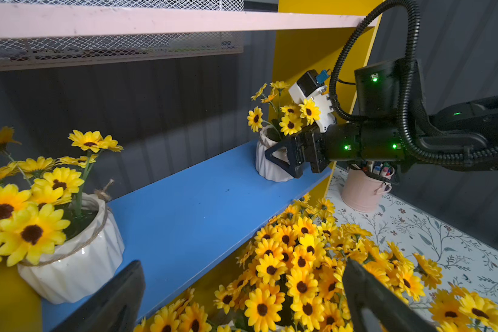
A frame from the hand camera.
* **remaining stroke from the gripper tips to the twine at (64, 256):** 76 mm.
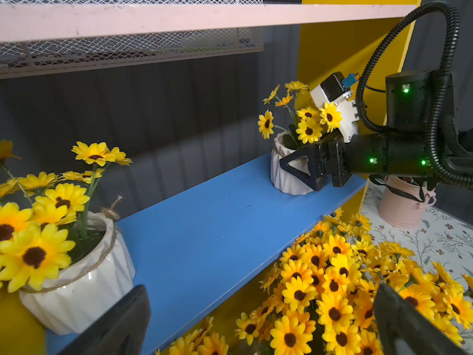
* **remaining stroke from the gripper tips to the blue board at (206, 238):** 189 mm.
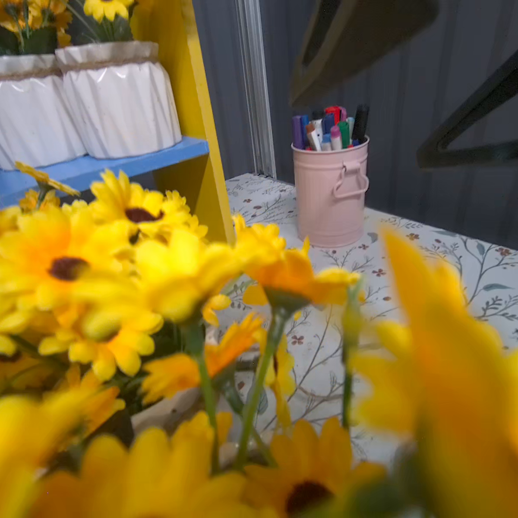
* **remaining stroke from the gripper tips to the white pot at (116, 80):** 210 mm.
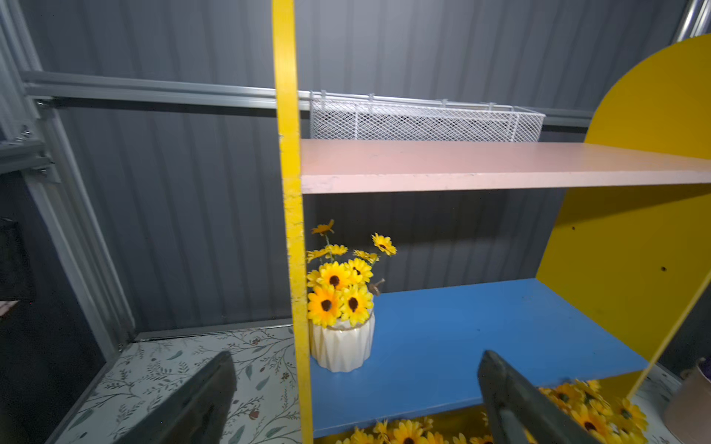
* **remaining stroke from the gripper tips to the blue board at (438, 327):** 228 mm.
